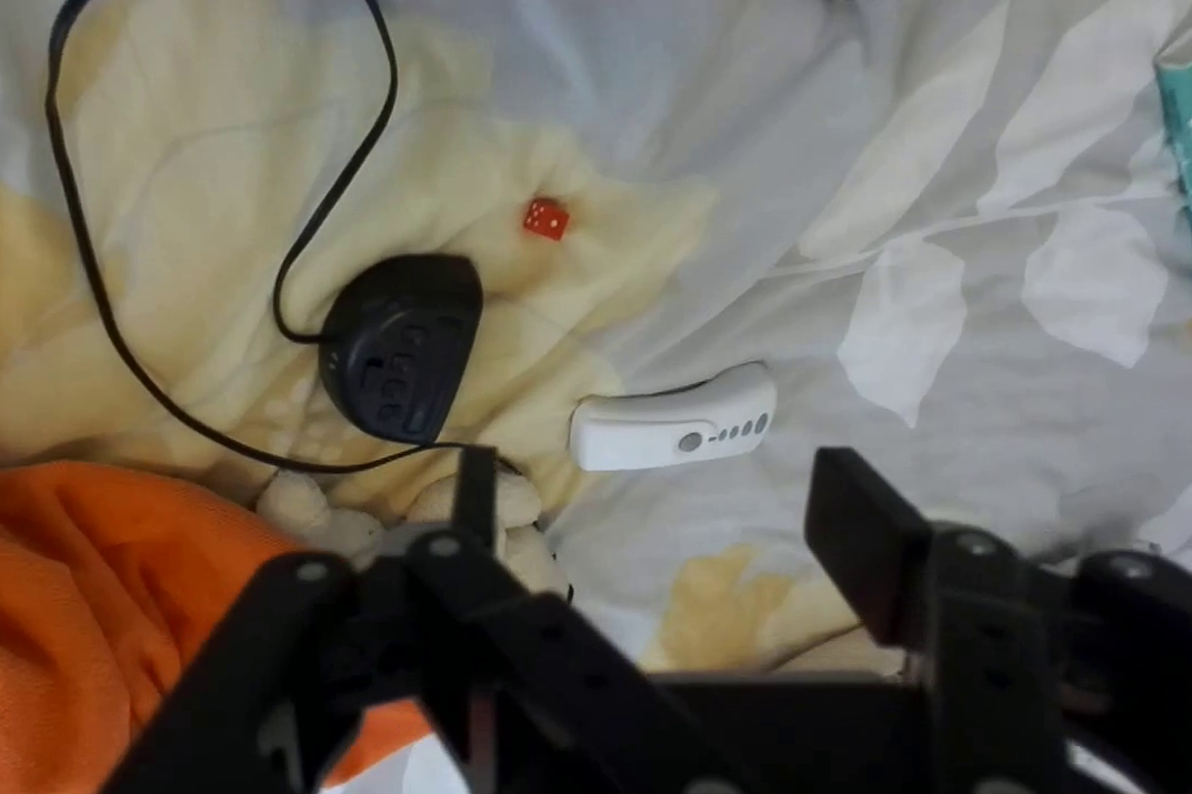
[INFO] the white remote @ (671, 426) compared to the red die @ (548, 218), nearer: The red die.
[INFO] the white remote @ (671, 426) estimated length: 13.2 centimetres.
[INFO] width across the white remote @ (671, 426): 4.6 centimetres.
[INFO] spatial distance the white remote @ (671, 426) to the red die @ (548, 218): 15.7 centimetres.
